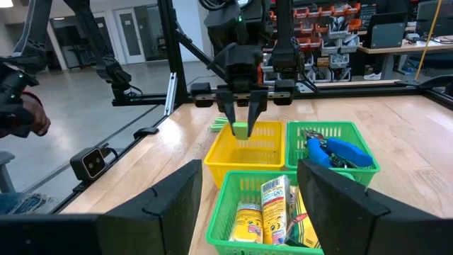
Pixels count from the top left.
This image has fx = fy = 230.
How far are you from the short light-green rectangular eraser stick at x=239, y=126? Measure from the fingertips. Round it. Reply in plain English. The short light-green rectangular eraser stick at x=239, y=126 lies roughly 27 centimeters from the fingertips.
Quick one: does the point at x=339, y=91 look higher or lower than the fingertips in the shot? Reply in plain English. In the shot, the point at x=339, y=91 appears higher than the fingertips.
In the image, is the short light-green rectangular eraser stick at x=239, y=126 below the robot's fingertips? No.
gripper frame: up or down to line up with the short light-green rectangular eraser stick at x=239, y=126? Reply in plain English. In the end effector's frame, pointing straight at the short light-green rectangular eraser stick at x=239, y=126 requires the gripper to move down.
